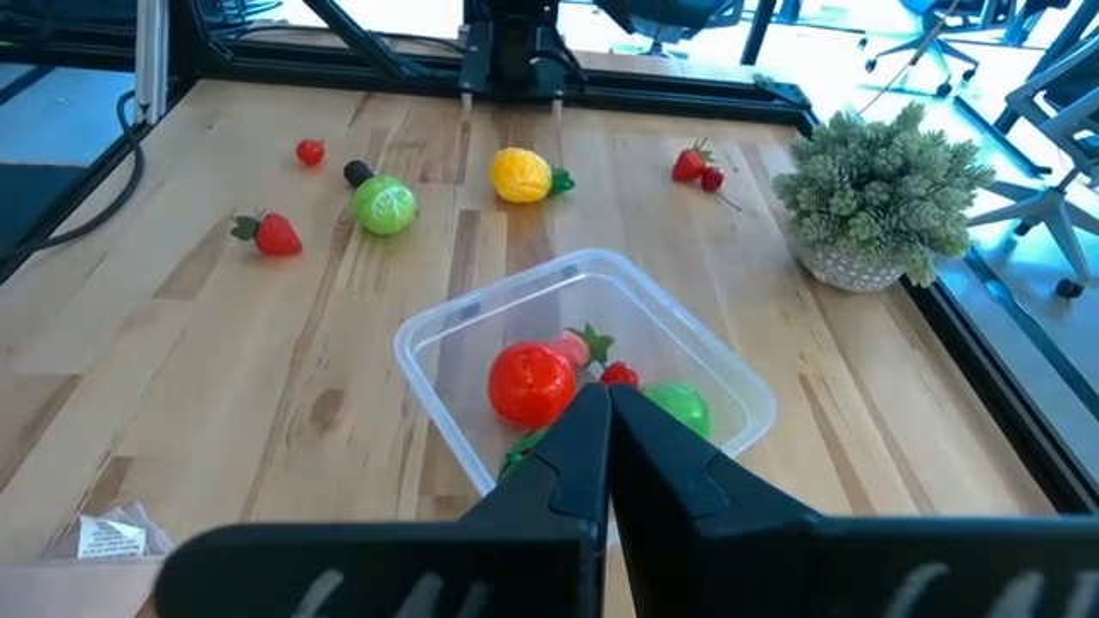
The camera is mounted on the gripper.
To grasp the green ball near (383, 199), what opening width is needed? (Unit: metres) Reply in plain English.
The true width of the green ball near (383, 199) is 0.050 metres.

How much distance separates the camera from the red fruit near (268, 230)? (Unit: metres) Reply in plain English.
Looking through the camera, the red fruit near (268, 230) is about 0.432 metres away.

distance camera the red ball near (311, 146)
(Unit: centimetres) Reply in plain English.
Relative to the camera, the red ball near (311, 146) sits at a depth of 53.7 centimetres.

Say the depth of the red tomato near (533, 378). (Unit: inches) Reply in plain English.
The distance from the camera to the red tomato near (533, 378) is 13.2 inches.

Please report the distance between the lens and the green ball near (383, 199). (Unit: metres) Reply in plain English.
Measured from the camera, the green ball near (383, 199) is 0.457 metres away.

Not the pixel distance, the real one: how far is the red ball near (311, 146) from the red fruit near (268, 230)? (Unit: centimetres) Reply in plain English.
The distance of the red ball near (311, 146) from the red fruit near (268, 230) is about 14.4 centimetres.

